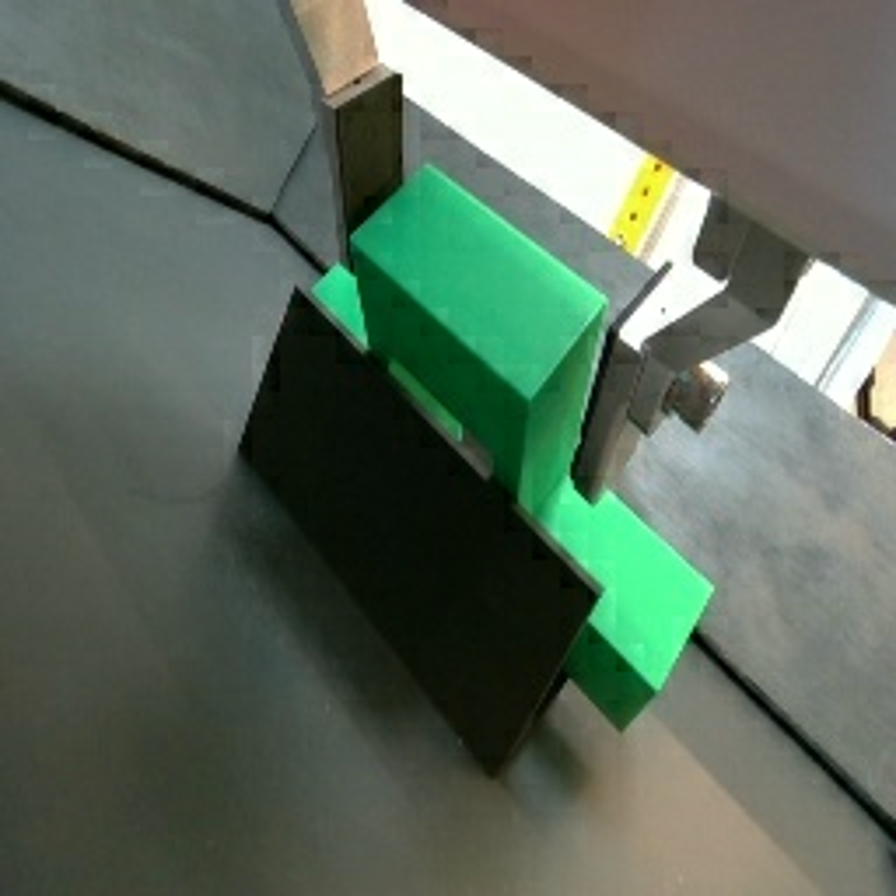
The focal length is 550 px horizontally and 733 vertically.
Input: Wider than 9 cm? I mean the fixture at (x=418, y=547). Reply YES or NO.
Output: NO
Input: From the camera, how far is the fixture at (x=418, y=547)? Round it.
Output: Around 16 cm
